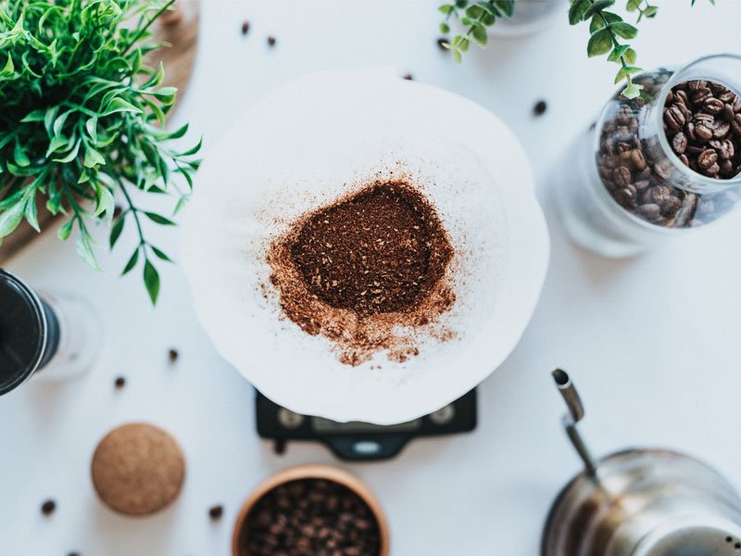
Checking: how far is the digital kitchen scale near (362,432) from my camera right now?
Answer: About 60.4 cm from the camera.
